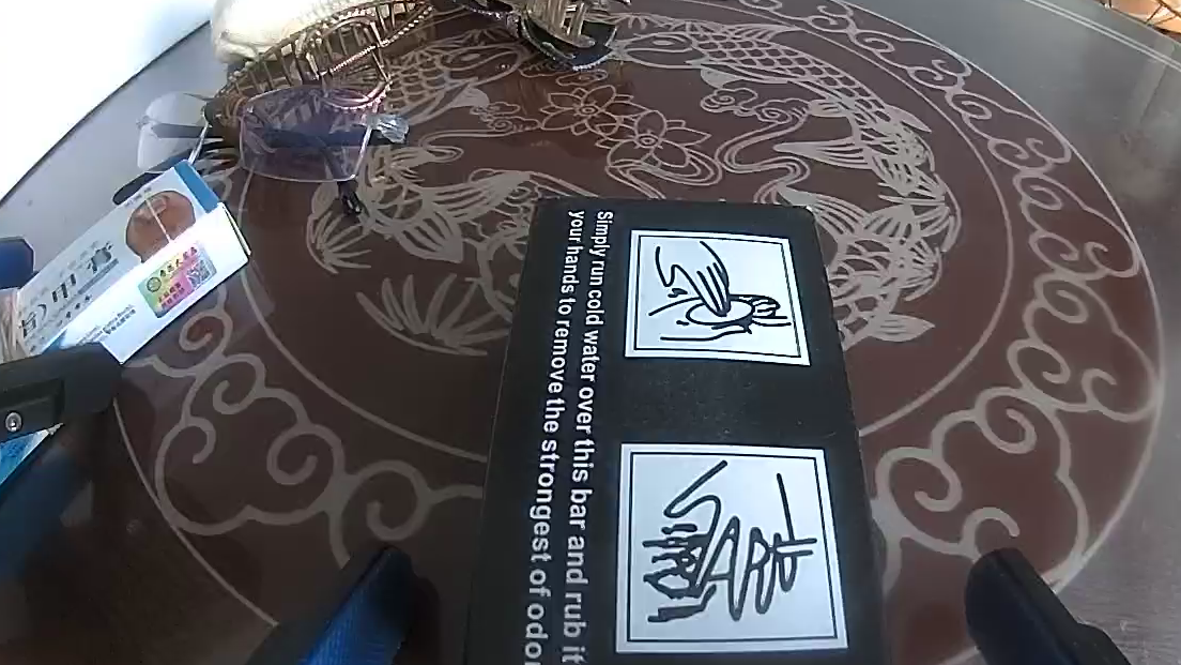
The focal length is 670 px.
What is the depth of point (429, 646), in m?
0.115
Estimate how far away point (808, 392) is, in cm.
12.0
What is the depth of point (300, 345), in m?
0.154
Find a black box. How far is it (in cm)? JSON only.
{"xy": [677, 561], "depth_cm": 9.9}
